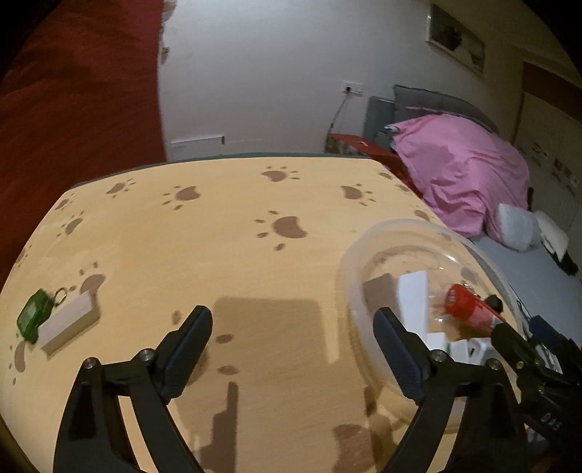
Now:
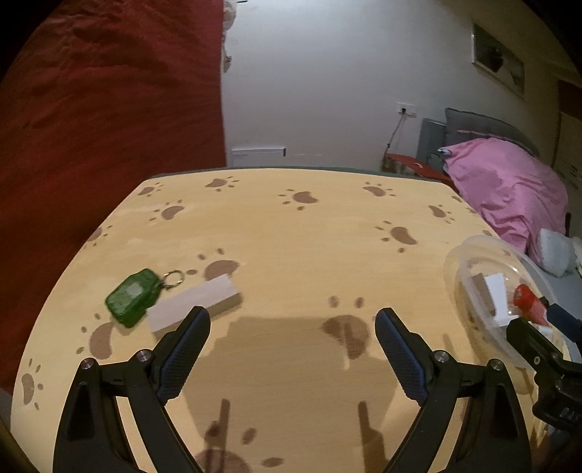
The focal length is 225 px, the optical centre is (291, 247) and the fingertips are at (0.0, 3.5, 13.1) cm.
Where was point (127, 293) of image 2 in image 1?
[28, 313]
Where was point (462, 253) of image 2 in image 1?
[370, 245]
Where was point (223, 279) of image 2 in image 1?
[85, 295]
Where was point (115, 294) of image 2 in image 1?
[22, 314]
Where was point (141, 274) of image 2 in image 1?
[37, 295]
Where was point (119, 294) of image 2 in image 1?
[24, 315]
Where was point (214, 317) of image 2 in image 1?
[80, 332]
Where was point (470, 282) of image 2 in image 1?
[359, 291]
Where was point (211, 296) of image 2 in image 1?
[75, 313]
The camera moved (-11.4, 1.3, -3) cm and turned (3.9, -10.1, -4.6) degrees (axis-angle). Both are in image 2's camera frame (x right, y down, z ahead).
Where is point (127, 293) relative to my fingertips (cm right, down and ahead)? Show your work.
Same point in image 1: (28, 313)
Lens distortion: too large to triangulate
Depth ≈ 17.8 cm
Right of the camera ≈ -16.4 cm
Down from the camera ≈ 4.6 cm
From the fingertips = (right, down, depth) - fingertips = (-16.4, 4.6, 17.8) - (0.0, 3.5, 13.1) = (-16.4, 1.1, 4.7) cm
Between the fingers? no
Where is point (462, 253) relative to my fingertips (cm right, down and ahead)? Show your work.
Same point in image 1: (370, 245)
Lens distortion: too large to triangulate
Depth ≈ 22.0 cm
Right of the camera ≈ 21.2 cm
Down from the camera ≈ 0.8 cm
From the fingertips = (right, down, depth) - fingertips = (21.2, 0.8, 22.0) - (0.0, 3.5, 13.1) = (21.2, -2.7, 8.9) cm
Between the fingers? no
